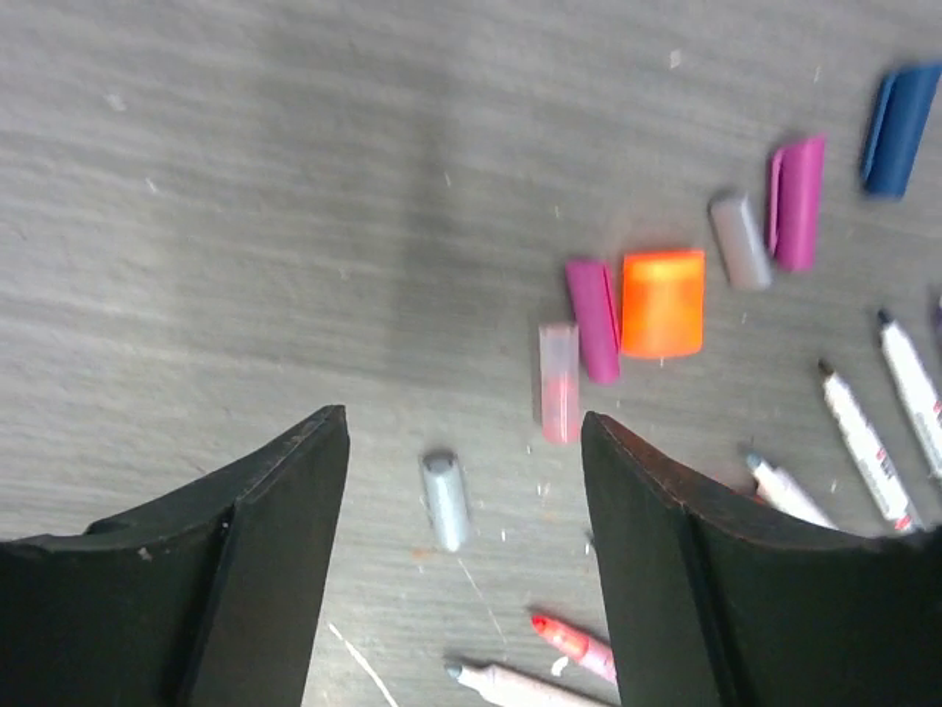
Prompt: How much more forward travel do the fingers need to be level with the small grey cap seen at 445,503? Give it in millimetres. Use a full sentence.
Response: Projected onto the approach axis, the distance from the fingertips to the small grey cap seen at 445,503 comes to 6 mm.

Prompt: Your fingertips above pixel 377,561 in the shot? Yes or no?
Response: Yes.

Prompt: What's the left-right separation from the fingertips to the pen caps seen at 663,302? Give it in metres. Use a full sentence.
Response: To be in line with the pen caps seen at 663,302, the fingertips should slide 0.062 m to the right.

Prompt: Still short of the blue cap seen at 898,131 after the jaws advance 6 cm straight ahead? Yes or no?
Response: yes

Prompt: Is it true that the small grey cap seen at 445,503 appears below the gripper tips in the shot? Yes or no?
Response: Yes.

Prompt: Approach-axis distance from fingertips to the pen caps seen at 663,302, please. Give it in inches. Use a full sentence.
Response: Counting only the direction the gripper points, the pen caps seen at 663,302 is ahead of the jaw tips by 1.8 in.

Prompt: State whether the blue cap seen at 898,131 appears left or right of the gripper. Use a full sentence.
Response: To grasp the blue cap seen at 898,131, the jaws have to slide right.

